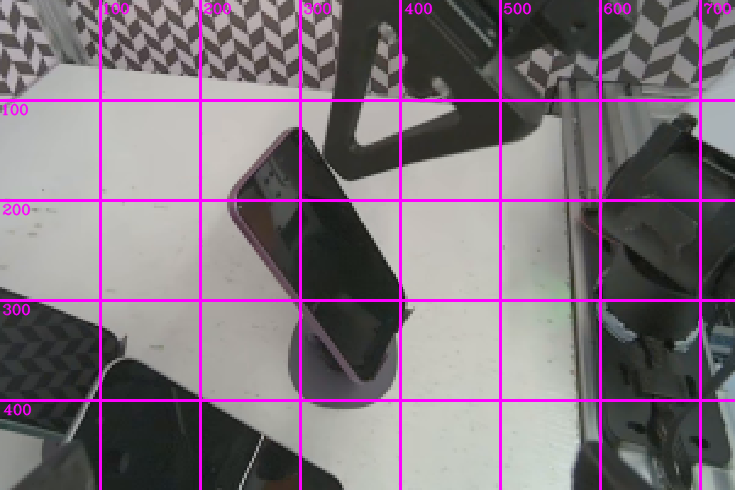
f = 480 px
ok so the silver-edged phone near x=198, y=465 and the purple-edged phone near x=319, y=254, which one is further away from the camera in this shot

purple-edged phone

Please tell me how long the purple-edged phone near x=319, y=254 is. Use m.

0.152

